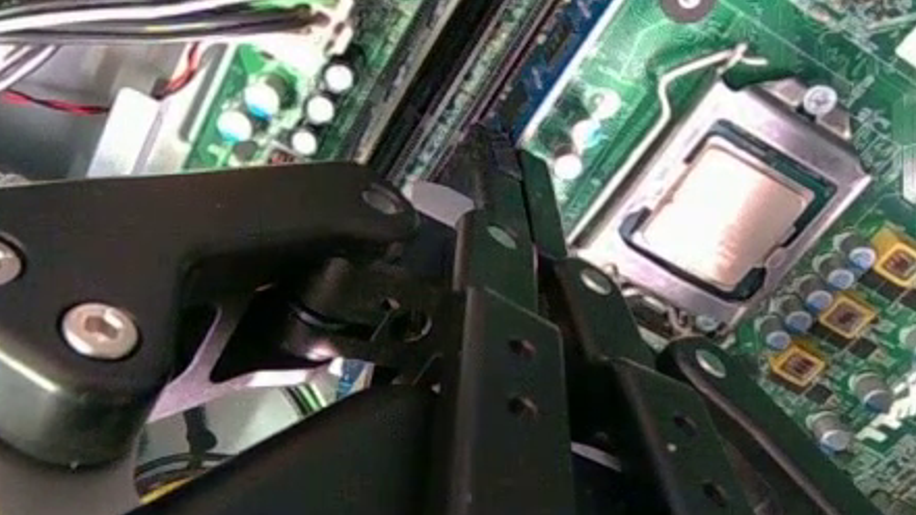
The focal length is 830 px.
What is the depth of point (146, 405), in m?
0.073
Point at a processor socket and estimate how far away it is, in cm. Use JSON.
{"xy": [717, 208], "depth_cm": 19.4}
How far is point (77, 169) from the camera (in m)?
0.221
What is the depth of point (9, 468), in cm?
7.0
